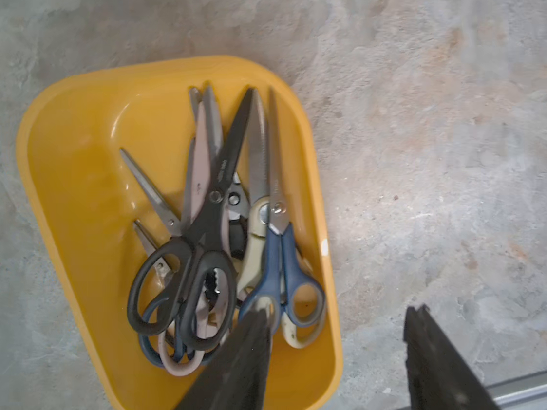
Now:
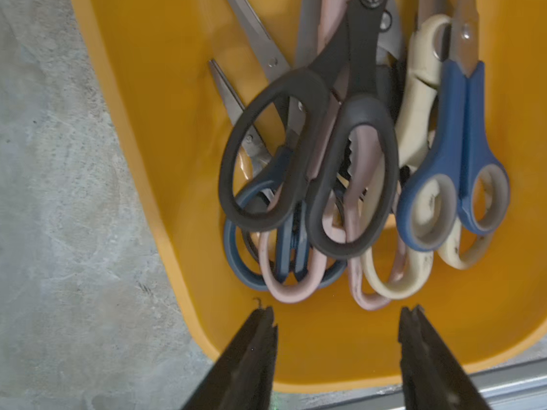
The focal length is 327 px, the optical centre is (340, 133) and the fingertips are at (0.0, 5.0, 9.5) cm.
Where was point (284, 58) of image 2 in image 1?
[178, 219]
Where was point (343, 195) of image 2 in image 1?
[215, 304]
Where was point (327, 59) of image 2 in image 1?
[194, 230]
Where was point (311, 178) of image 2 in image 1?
[182, 301]
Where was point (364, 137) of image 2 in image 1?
[219, 272]
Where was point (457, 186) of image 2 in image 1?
[278, 300]
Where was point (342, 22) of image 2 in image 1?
[201, 209]
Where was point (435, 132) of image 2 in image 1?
[264, 266]
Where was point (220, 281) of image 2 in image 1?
[134, 364]
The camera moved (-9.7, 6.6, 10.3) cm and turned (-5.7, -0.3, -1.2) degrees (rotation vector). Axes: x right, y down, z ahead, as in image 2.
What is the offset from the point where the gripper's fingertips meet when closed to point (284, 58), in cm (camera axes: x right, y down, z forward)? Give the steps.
Same point in image 1: (178, 219)
Lens distortion: small, but non-square pixels can throw off triangulation
Depth by eye ~ 15.2 cm
Right of the camera ~ -2.6 cm
Down from the camera ~ -3.3 cm
From the fingertips = (right, down, depth) - fingertips = (-2.6, -3.3, 15.2) - (0.0, 5.0, 9.5) = (-2.6, -8.3, 5.7) cm
Would the fingertips close on that exact spot? no
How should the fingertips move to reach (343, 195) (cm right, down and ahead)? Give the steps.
Same point in image 1: (215, 304)
Lens distortion: small
Without the rotation = (215, 304) rotated by (5.7, 0.3, 1.2) degrees = (219, 262)
Disparity in x = 219 - 343 = -124 px
Pixels from centre = 219 - 340 = -121 px
Depth = (focal length * move right - pixels from centre * move ahead) / disparity = (327 * (-9.7) - (-121) * 10.3) / (-124) = (-3171.9 - (-1246.3)) / (-124) = -1925.6 / (-124) = 15.5 cm
Right of the camera ~ 0.1 cm
Down from the camera ~ 2.7 cm
From the fingertips = (right, down, depth) - fingertips = (0.1, 2.7, 15.5) - (0.0, 5.0, 9.5) = (0.1, -2.3, 6.0) cm
Would the fingertips close on that exact spot? no
